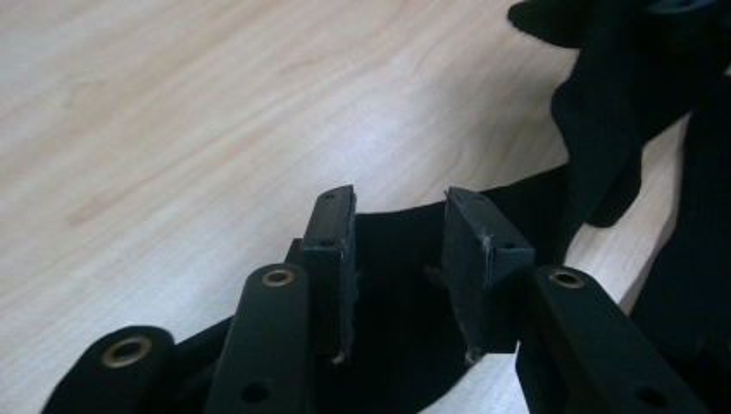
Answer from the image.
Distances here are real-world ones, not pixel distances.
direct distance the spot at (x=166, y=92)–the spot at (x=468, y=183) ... 155 mm
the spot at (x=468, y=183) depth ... 176 mm
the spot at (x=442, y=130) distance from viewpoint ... 187 mm
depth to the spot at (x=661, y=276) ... 162 mm
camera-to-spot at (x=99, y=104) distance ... 181 mm
